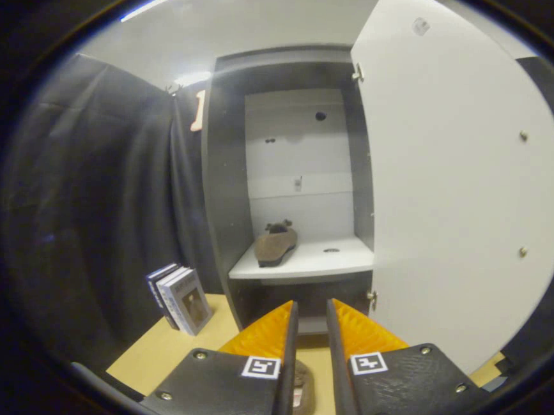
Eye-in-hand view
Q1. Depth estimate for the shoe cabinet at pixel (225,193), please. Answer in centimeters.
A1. 48.8 centimeters

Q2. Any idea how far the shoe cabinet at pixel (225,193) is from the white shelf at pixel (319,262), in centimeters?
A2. 28.7 centimeters

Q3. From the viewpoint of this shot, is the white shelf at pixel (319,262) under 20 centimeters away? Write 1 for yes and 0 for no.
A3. 0

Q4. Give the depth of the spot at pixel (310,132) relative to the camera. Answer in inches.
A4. 26.0 inches

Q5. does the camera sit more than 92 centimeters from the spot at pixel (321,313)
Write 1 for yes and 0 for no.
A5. 0

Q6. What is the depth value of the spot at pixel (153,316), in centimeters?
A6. 65.5 centimeters

